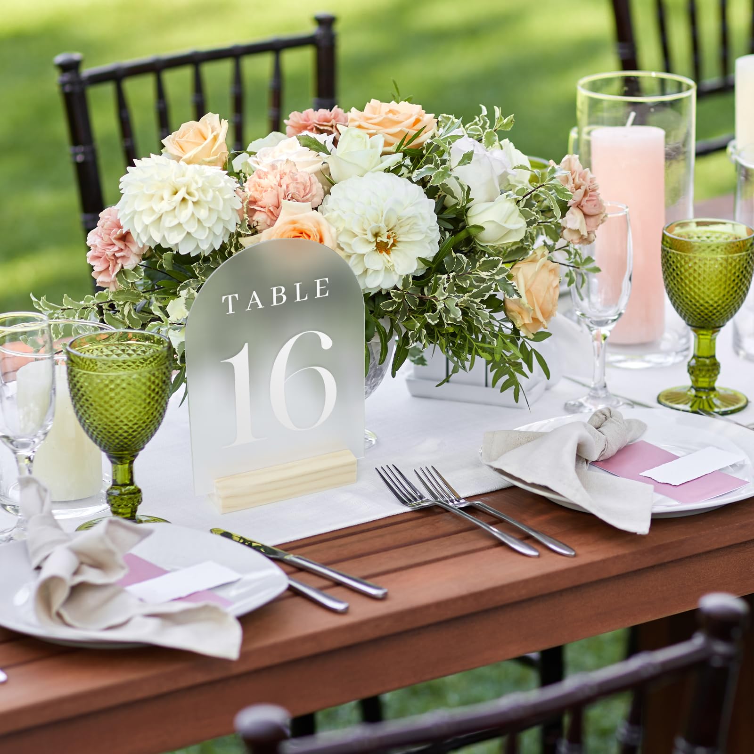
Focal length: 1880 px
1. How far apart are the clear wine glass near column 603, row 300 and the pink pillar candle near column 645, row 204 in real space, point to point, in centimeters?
23.6
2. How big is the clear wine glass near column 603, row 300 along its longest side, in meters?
0.203
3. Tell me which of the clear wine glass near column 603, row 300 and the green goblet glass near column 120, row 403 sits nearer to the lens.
green goblet glass
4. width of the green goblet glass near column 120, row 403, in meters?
0.075
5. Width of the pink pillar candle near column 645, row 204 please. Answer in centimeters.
7.3
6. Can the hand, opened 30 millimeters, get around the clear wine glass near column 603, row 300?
No
